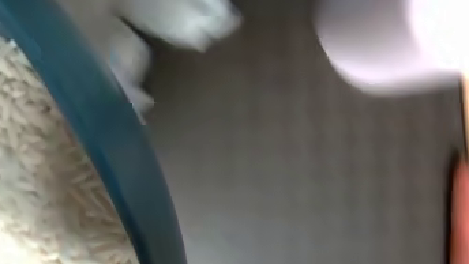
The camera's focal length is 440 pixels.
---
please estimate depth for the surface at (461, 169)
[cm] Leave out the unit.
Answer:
26.0
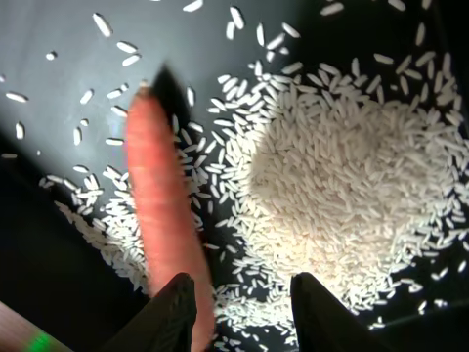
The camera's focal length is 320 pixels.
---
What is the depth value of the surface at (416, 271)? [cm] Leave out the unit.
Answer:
15.5
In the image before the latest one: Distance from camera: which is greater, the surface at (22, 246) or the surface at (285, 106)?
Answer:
surface at (285, 106)
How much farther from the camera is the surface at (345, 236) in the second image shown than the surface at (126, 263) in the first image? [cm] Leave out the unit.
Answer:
3.9
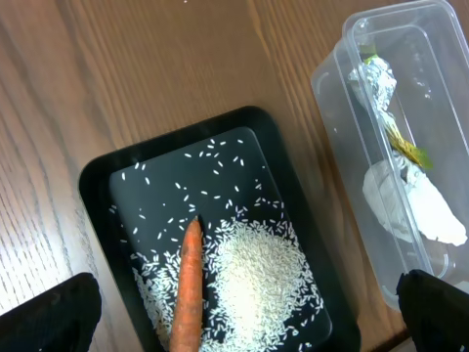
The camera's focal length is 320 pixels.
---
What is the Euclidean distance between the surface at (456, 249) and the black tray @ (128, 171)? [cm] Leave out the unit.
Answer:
38.1
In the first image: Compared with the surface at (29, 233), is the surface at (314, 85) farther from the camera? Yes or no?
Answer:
yes
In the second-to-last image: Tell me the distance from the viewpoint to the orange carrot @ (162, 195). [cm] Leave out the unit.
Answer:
12.0
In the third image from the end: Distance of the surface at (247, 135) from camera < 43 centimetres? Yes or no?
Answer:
yes
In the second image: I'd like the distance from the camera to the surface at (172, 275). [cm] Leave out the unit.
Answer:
13.1
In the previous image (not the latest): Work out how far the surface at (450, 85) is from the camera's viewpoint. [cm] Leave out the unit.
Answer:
10.8
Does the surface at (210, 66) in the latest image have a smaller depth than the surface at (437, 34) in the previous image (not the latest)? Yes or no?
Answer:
no
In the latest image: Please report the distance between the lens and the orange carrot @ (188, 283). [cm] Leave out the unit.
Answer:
29.3
